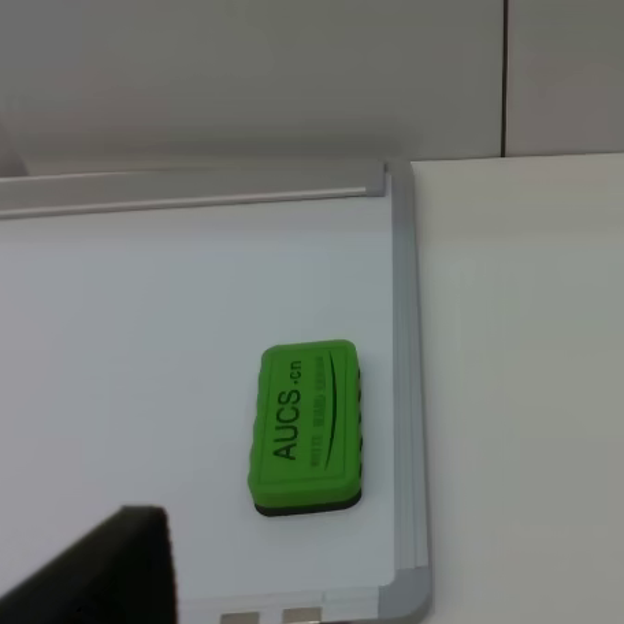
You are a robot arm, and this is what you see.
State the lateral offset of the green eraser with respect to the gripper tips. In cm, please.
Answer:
Left by 6.2 cm
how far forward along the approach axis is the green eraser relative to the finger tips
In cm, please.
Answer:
Approximately 27.8 cm
